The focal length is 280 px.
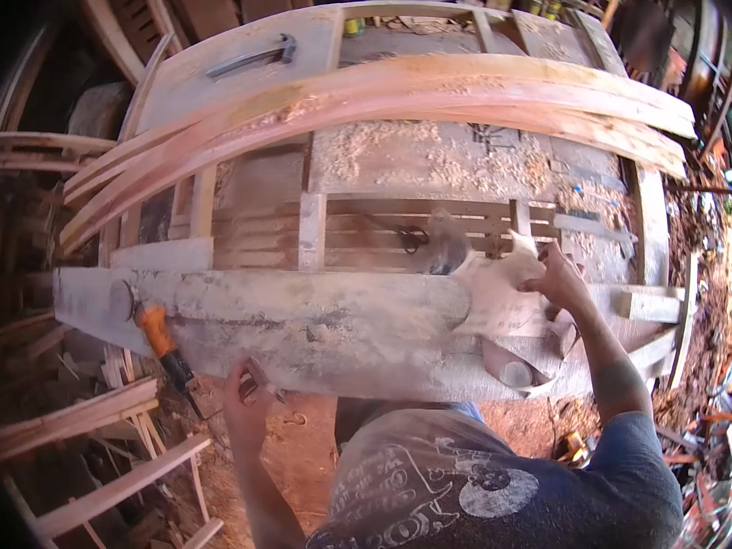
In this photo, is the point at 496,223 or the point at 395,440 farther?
the point at 496,223

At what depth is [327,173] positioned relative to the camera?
0.519 metres

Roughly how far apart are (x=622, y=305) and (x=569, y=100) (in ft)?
1.456

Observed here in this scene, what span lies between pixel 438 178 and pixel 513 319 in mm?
296

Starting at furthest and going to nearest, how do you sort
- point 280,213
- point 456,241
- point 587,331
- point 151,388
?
point 151,388
point 280,213
point 456,241
point 587,331

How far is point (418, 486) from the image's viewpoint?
222 millimetres

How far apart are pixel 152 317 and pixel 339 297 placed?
0.394 m

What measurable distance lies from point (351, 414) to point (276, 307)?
1.443 ft

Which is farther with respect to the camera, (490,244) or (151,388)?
(151,388)

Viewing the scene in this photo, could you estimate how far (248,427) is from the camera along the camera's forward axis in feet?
1.026

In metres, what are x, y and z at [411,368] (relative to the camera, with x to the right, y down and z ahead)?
(0.077, 0.161, 0.460)

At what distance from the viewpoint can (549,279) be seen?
1.212 feet

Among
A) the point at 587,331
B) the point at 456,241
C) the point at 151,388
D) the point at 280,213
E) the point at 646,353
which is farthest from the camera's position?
the point at 151,388

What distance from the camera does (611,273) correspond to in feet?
1.496

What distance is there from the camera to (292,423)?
1.336 metres

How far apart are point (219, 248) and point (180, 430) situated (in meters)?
1.391

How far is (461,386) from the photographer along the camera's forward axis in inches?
17.83

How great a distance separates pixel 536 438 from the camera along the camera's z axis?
3.883ft

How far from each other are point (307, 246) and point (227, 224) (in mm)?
551

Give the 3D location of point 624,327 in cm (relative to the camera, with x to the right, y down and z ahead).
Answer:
(56.3, 11.2, 41.0)

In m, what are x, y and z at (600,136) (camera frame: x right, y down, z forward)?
(0.501, -0.310, 0.394)

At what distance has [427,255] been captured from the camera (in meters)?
0.795

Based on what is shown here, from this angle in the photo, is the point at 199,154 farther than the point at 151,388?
No
